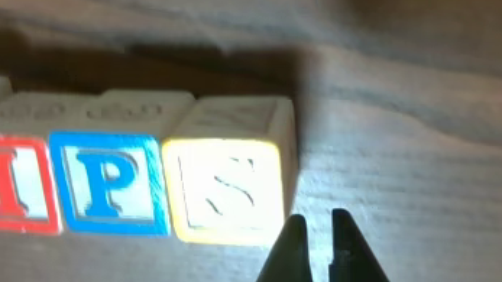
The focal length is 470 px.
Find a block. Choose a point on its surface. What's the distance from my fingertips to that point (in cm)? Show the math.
Where the fingertips would meet: at (303, 252), depth ~ 9.5 cm
Block: at (230, 146), depth ~ 11.6 cm
Ahead = object depth - fingertip depth = 11.6 - 9.5 = 2.1 cm
Right of the fingertips ~ -1.8 cm
Down from the fingertips ~ -1.8 cm
Total distance = sqrt(ahead**2 + right**2 + down**2) = sqrt(2.1**2 + (-1.8)**2 + (-1.8)**2) = 3.3 cm
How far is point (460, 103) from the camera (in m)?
0.14
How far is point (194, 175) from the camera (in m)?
0.12
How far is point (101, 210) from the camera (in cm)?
12.6
